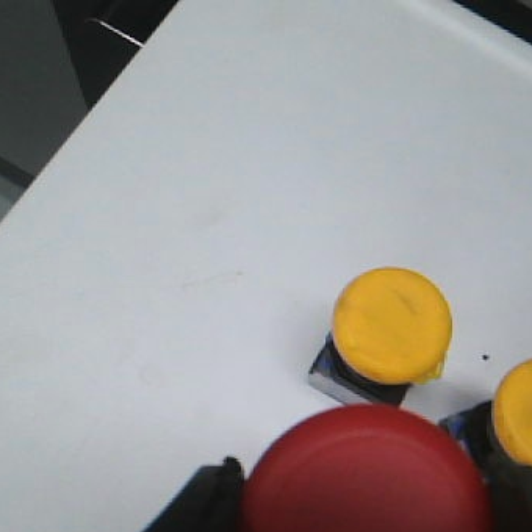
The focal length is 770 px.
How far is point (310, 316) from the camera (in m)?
0.31
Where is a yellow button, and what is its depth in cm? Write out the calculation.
Pixel: (393, 313)
Edges: (332, 326), (451, 326)
Size in pixels = 451 - 332 = 119 px
Actual size ≈ 3.7 cm
Distance from the camera = focal length * actual size / size in pixels = 770 * 3.7 / 119 = 23.9 cm
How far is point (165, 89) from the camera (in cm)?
33.0
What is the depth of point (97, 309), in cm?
29.9
